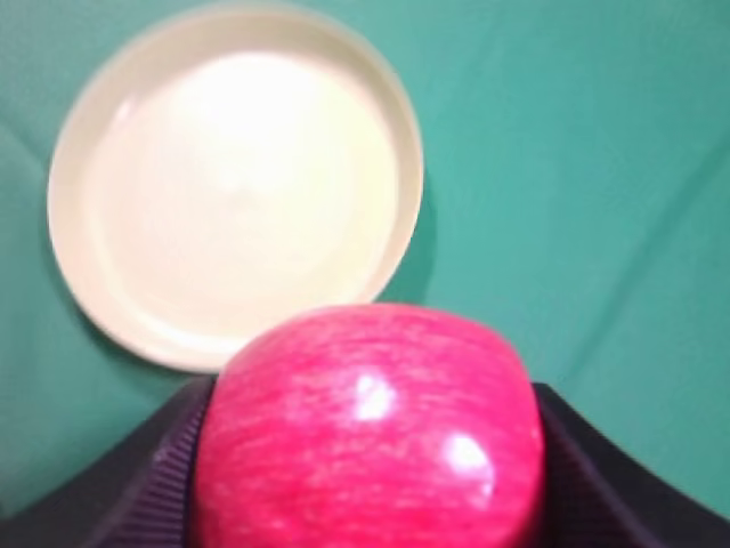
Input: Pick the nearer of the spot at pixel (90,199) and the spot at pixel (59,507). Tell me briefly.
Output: The spot at pixel (59,507) is closest.
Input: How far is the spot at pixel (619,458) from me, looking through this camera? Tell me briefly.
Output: It's roughly 90mm from the lens.
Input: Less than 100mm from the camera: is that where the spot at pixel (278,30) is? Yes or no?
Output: No
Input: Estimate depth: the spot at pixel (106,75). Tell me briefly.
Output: I'd say 298mm.
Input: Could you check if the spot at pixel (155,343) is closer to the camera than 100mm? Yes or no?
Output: No
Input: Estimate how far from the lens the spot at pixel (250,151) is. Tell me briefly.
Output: Roughly 299mm from the viewpoint.
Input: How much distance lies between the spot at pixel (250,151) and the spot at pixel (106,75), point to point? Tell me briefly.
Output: Looks like 84mm.
